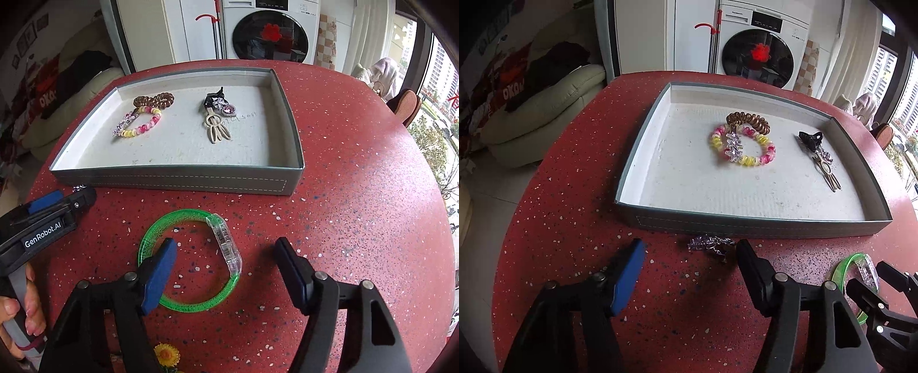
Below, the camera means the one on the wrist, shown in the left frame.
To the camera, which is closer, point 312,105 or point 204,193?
point 204,193

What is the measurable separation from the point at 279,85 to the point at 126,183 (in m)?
0.209

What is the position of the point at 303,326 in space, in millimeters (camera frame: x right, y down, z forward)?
(55, 92, 90)

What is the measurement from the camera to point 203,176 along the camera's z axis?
130 mm

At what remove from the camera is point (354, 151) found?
0.168 metres

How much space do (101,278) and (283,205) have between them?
0.172m

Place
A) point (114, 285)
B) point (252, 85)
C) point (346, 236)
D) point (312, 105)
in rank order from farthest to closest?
1. point (252, 85)
2. point (312, 105)
3. point (346, 236)
4. point (114, 285)

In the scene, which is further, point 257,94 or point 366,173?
point 257,94

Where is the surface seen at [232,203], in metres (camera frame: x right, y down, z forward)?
(0.006, 0.006, 0.144)

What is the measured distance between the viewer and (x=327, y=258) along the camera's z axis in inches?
4.48

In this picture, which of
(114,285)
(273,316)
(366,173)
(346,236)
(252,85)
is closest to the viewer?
(114,285)

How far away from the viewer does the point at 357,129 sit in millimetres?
190

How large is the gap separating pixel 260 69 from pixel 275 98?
0.227 feet

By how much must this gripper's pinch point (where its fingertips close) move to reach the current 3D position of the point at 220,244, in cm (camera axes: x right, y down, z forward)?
(-0.3, -0.5, -1.6)

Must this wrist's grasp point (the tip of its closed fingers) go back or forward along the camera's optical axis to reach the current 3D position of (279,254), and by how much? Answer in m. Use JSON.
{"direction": "back", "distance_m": 0.027}

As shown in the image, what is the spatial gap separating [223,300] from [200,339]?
0.115ft

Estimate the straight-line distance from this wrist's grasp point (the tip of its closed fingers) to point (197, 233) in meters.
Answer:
0.024

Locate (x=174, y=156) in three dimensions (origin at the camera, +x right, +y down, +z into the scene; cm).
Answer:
(-5.2, -4.1, 17.1)

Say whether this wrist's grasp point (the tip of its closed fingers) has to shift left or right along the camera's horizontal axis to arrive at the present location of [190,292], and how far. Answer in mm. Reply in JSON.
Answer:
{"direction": "left", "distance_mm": 26}

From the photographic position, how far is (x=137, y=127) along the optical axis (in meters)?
0.207

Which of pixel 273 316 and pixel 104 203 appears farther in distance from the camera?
pixel 104 203

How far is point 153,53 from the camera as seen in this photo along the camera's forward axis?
67.7cm

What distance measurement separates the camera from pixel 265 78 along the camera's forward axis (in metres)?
0.229

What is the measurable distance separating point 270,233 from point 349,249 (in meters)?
0.071

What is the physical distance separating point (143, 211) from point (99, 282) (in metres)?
0.080

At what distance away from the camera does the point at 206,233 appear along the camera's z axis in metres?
0.133

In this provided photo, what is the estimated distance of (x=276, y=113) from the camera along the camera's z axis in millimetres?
193
